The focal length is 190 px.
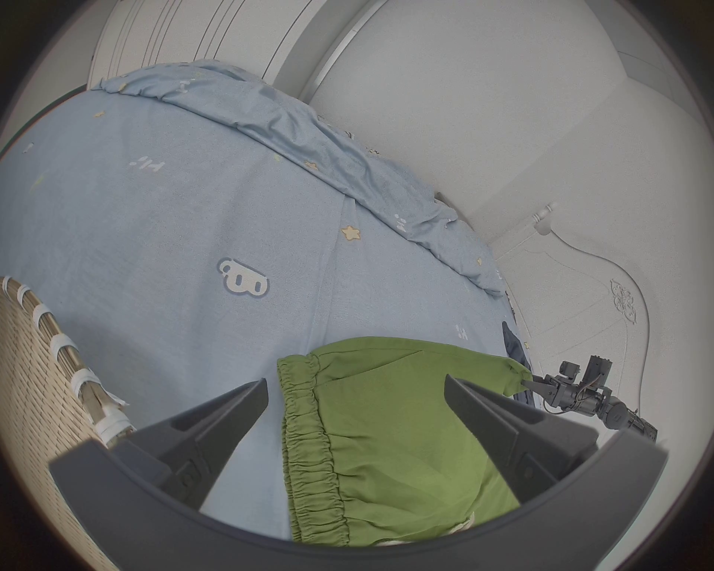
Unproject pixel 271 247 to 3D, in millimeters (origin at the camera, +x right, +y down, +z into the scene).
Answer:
(-95, -43, 204)

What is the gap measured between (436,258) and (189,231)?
52.4cm

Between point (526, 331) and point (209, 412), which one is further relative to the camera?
point (526, 331)

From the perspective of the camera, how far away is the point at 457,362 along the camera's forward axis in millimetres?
253

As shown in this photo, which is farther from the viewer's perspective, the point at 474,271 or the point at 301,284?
the point at 474,271

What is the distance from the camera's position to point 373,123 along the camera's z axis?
103.0 centimetres

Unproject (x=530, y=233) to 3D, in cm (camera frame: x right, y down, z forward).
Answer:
(107.2, -32.2, 91.3)

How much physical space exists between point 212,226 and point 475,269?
2.245 ft

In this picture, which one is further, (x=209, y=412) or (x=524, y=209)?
(x=524, y=209)

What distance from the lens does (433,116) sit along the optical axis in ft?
3.14

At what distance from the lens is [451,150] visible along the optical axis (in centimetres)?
111.6

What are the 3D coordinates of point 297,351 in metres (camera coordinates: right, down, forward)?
(-0.053, 0.058, 0.163)

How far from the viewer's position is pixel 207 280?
0.14 meters

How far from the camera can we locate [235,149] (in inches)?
9.96

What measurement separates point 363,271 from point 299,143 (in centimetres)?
30.6

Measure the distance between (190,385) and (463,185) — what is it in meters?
1.78

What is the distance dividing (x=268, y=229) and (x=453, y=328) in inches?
14.48

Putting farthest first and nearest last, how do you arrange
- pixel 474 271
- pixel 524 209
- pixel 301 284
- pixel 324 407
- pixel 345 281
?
pixel 524 209 → pixel 474 271 → pixel 345 281 → pixel 301 284 → pixel 324 407

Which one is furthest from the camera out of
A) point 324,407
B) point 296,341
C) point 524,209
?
point 524,209

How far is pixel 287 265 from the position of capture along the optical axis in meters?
0.20

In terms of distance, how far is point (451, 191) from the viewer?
1360 mm

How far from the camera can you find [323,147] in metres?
0.35

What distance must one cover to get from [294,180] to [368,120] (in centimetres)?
115.6
